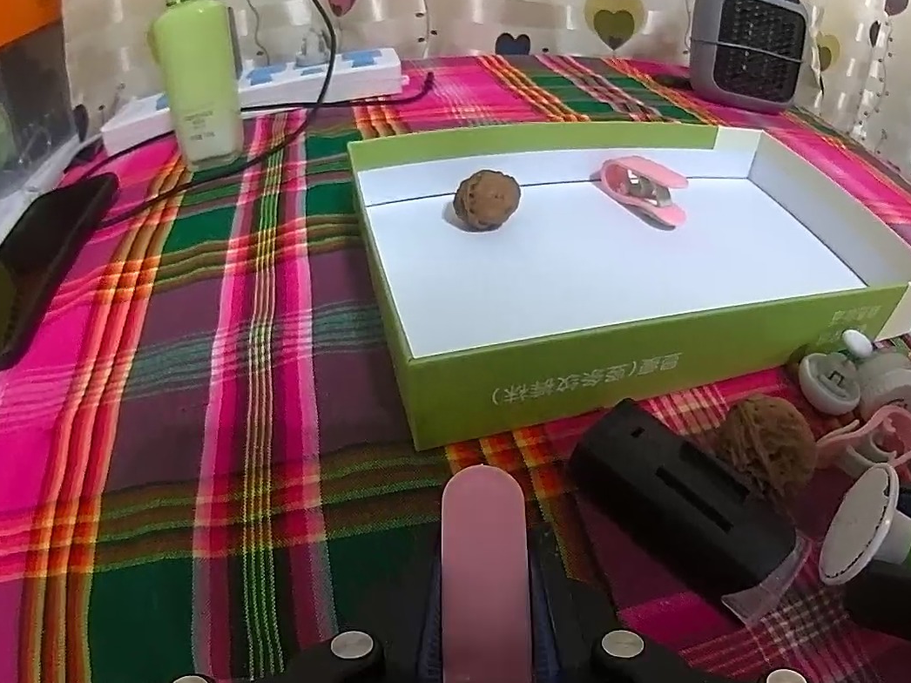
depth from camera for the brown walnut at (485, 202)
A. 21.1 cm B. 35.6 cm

A. 21.1 cm

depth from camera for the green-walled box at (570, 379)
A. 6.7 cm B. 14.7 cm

B. 14.7 cm

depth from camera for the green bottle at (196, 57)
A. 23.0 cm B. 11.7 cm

A. 23.0 cm

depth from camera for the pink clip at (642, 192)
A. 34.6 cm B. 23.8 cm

B. 23.8 cm

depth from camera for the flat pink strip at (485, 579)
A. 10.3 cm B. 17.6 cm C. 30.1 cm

A. 10.3 cm

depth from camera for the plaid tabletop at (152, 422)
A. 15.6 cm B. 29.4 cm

A. 15.6 cm

